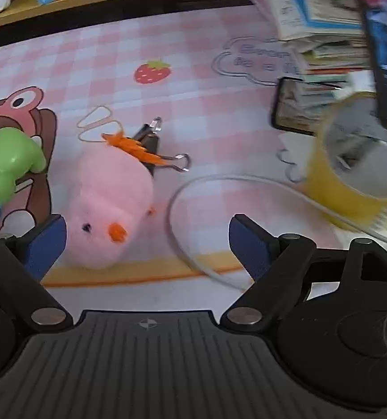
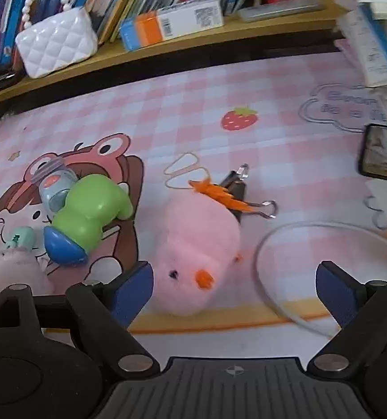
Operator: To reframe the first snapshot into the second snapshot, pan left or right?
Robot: Left
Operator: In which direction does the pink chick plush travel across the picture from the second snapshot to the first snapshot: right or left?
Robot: Left
